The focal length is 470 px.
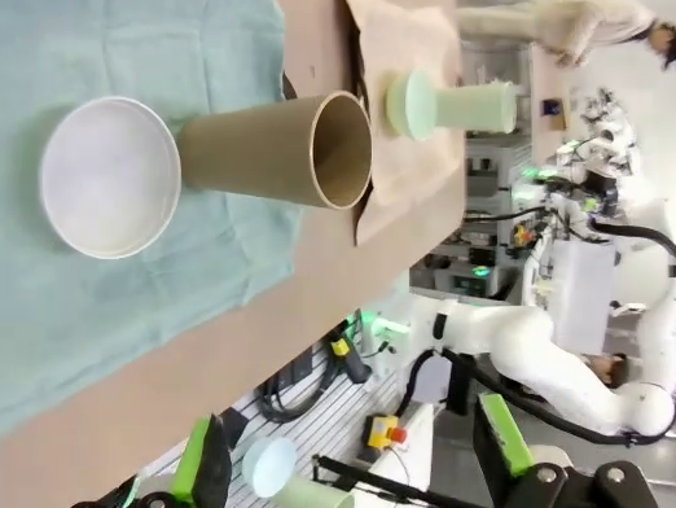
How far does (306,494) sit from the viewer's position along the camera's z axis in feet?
2.74

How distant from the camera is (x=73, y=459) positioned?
37.0 cm

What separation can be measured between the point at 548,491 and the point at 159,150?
36.8cm

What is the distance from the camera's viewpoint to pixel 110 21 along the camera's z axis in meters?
0.34

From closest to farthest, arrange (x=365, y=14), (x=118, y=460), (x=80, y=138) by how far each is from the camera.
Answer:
(x=80, y=138) < (x=118, y=460) < (x=365, y=14)

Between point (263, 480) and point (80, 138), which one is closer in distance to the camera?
point (80, 138)

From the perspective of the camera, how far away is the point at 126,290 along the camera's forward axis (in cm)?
40.0

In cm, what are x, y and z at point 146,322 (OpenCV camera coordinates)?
(-18.7, 6.7, 43.3)

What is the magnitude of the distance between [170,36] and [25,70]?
15.7 cm

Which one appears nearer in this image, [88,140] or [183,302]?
[88,140]

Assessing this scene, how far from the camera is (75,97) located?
324mm

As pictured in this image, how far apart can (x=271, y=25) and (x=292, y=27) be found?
0.311 feet

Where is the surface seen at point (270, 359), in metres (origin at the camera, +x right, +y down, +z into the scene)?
(-0.097, 0.151, 0.657)

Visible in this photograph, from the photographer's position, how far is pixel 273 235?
1.872 ft

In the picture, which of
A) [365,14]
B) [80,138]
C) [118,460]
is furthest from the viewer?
[365,14]

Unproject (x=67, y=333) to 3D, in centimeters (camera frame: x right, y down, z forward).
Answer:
(-22.9, 6.9, 35.1)

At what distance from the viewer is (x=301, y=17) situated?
595 mm

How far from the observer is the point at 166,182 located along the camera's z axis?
1.232ft

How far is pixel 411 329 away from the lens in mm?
1056

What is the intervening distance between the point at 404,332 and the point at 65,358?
80.7 centimetres

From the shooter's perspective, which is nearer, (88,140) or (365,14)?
(88,140)

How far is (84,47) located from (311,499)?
2.743ft

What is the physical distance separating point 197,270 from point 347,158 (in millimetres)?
203
